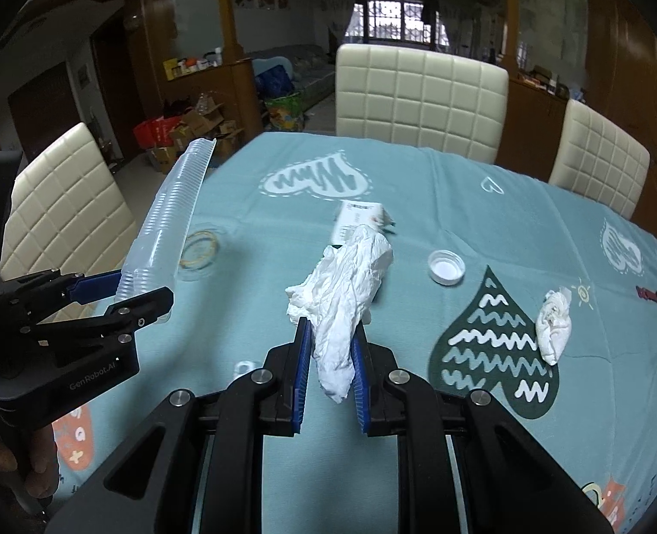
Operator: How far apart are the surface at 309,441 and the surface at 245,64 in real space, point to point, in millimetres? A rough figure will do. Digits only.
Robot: 2287
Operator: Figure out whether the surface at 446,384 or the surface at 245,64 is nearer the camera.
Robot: surface at 446,384
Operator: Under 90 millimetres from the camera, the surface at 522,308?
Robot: No.
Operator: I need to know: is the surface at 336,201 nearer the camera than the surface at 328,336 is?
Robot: No.
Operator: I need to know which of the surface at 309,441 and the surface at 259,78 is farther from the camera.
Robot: surface at 259,78
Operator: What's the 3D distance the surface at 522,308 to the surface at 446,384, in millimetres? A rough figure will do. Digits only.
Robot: 125
